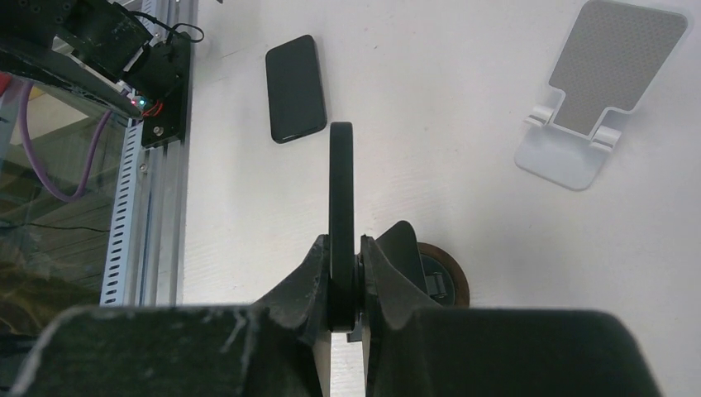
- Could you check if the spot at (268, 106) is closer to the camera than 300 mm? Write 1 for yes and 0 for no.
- 0
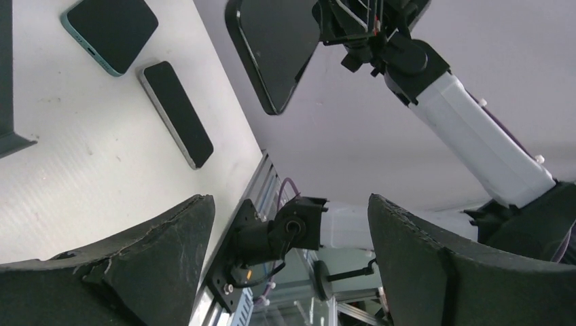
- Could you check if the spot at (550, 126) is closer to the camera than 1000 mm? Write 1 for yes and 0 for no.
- 1
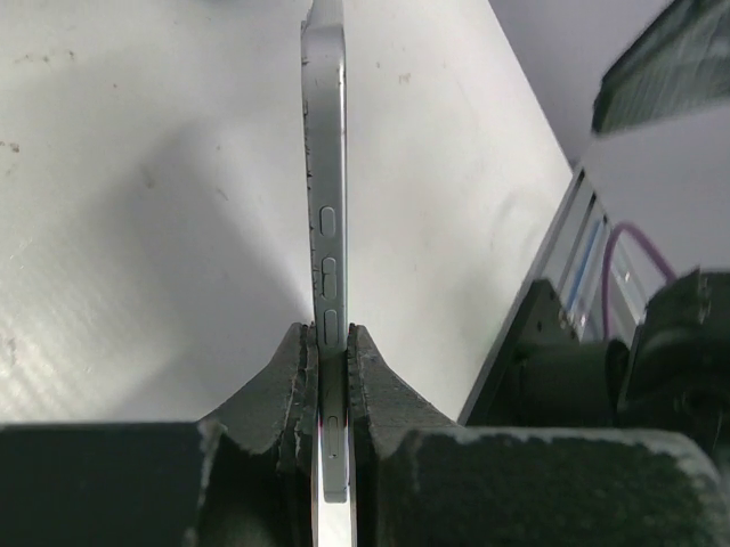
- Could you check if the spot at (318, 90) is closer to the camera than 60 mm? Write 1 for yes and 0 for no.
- 0
